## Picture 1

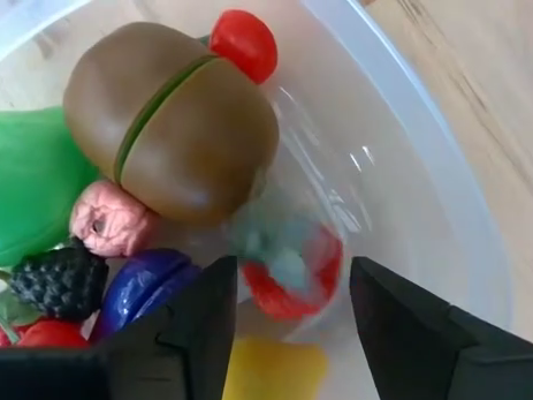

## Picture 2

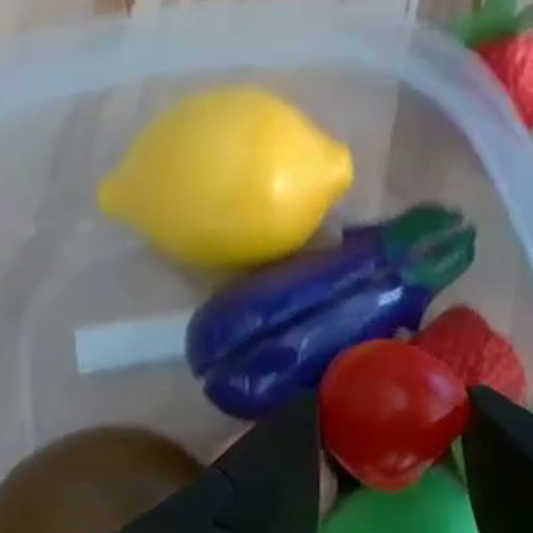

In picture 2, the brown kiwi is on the left.
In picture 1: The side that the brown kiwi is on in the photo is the left.
